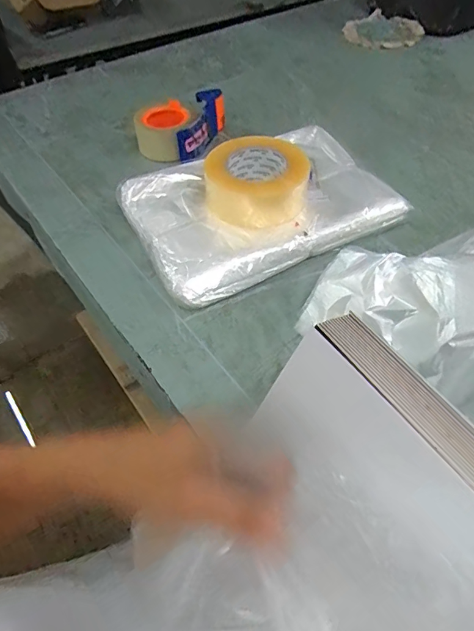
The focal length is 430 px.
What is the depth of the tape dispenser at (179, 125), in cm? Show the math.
Endpoints: (133, 123), (225, 123)
Real size ≈ 15.1 cm
Apparent size = 225 - 133 = 92 px
Distance = focal length · real size / apparent size = 430 · 15.1 / 92 = 70.6 cm
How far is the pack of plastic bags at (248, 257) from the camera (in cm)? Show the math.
Endpoints: (163, 285), (389, 185)
Real size ≈ 33.8 cm
Apparent size = √((389 - 163)² + (285 - 185)²) = 247 px
Distance = focal length · real size / apparent size = 430 · 33.8 / 247 = 58.8 cm
